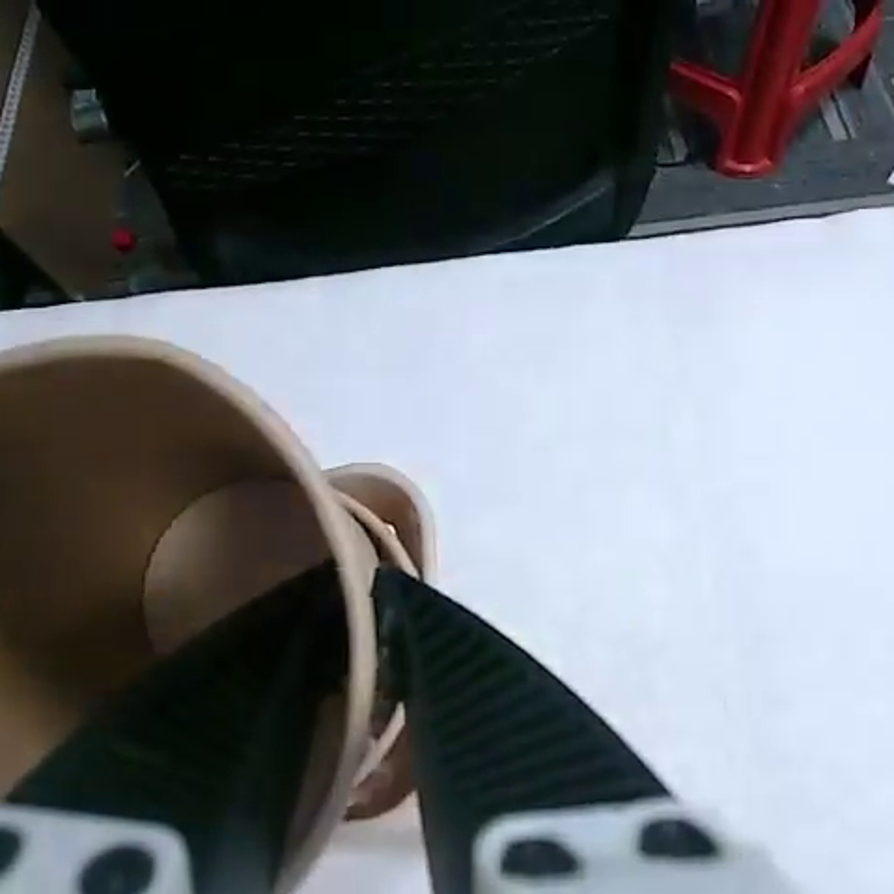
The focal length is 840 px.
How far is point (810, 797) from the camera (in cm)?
28.6
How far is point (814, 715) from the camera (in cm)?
29.7
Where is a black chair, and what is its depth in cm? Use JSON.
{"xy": [346, 111], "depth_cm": 59.7}
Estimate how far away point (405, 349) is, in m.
0.387
